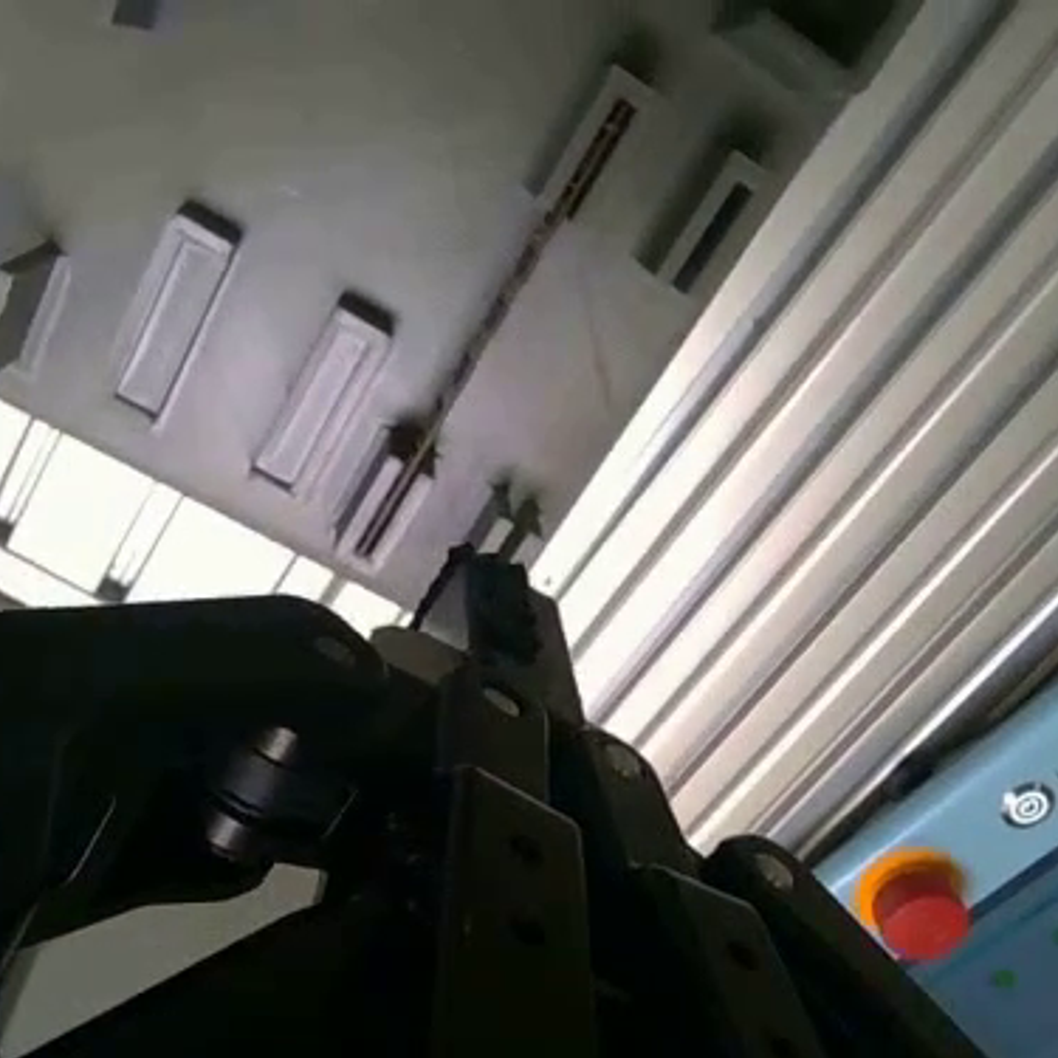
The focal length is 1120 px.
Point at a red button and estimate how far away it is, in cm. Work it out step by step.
Pixel: (921, 915)
Edge pixels: (907, 874), (935, 957)
Apparent span = sqrt((935 - 907)**2 + (957 - 874)**2) = 88 px
Actual span ~ 3.0 cm
Distance = focal length * actual span / apparent span = 1120 * 3.0 / 88 = 38.2 cm
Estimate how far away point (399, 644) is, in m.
0.129
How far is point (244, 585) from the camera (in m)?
0.356
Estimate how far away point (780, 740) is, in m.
0.390
